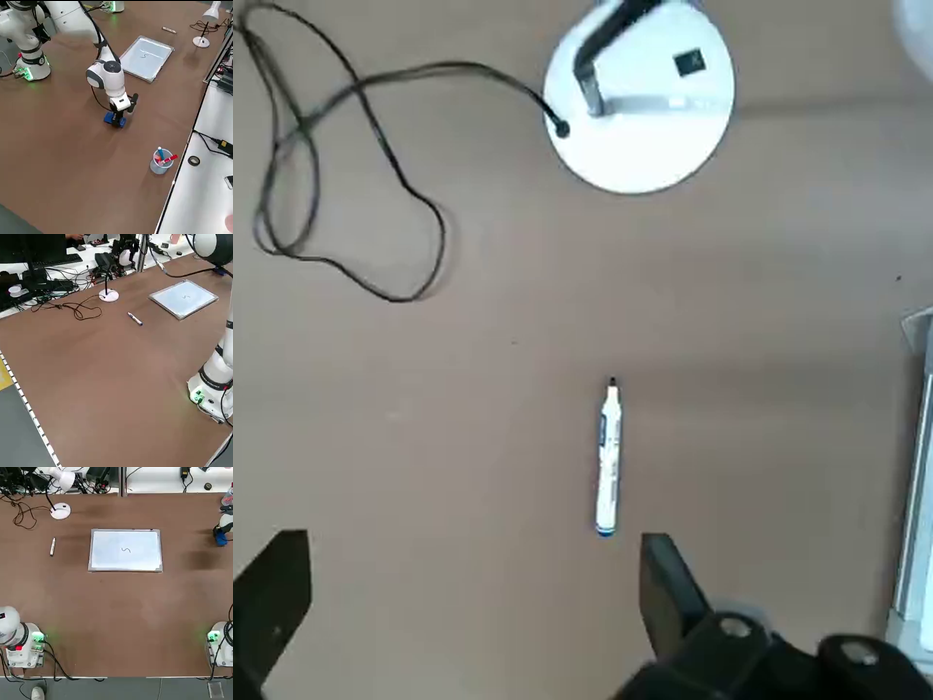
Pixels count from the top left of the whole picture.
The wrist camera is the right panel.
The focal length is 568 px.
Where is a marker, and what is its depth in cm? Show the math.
Position in the image: (607, 460)
Opposite edges: (606, 536), (612, 378)
Size in pixels = √((612 − 606)² + (536 − 378)²) = 158 px
Physical size ≈ 13.6 cm
Depth = focal length × physical size ÷ size in pixels = 568 × 13.6 ÷ 158 = 48.9 cm
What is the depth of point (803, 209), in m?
0.425
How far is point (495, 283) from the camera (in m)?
0.465
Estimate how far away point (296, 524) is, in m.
0.525
